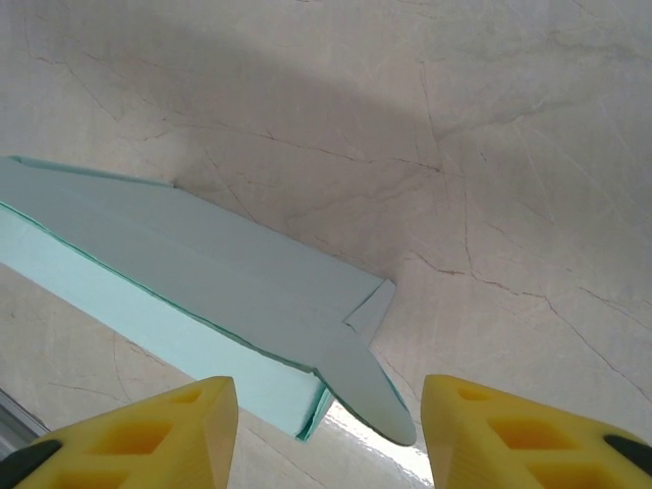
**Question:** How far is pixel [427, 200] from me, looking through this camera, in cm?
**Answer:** 21.2 centimetres

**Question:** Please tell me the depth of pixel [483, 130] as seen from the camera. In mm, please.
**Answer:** 204 millimetres

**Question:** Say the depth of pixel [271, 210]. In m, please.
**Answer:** 0.236 metres

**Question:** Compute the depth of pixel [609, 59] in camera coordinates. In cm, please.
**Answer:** 18.8 centimetres

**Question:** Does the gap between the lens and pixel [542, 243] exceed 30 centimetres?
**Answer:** no

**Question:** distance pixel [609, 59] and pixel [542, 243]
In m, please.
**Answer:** 0.092 metres

